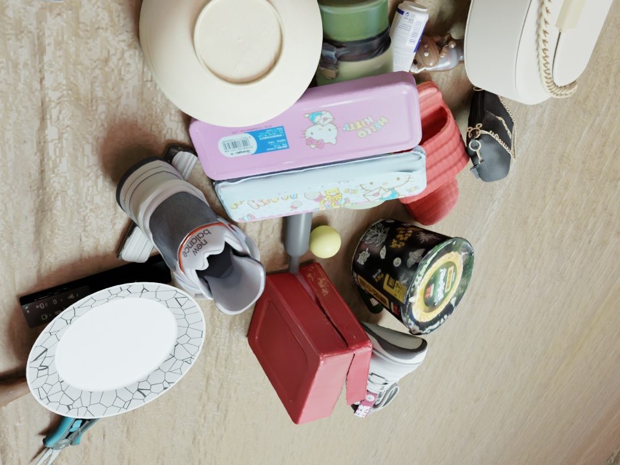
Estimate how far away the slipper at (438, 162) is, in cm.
72.8
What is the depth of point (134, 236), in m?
0.58
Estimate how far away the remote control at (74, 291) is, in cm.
61.6
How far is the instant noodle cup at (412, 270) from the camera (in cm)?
77.5
